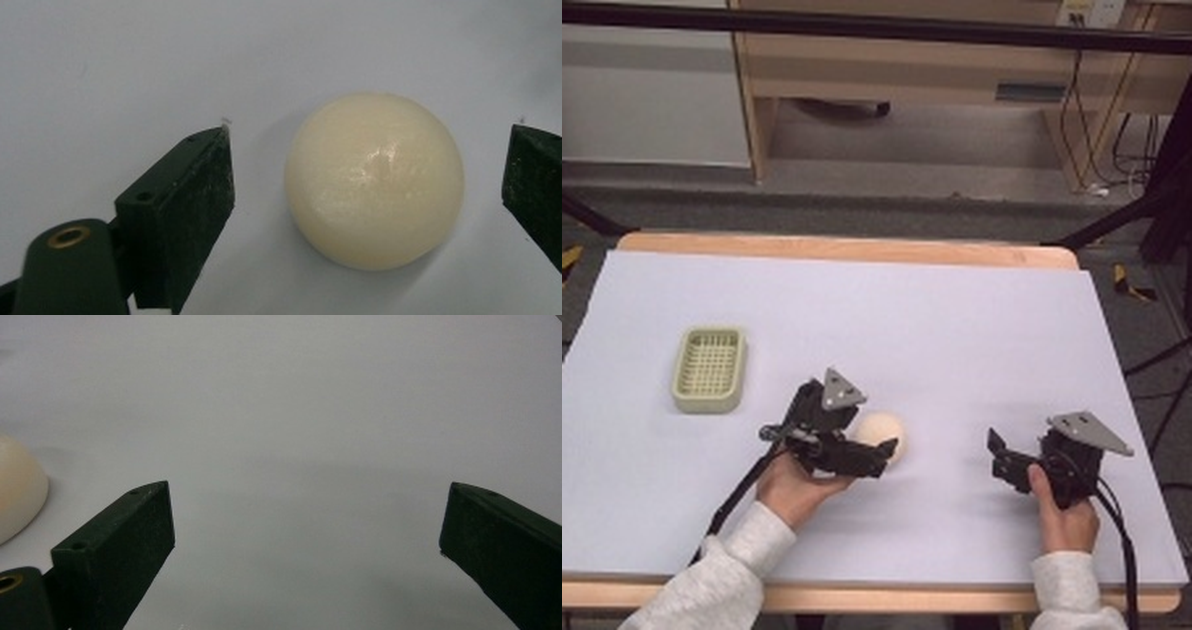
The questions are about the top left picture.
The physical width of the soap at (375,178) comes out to 2.6 inches.
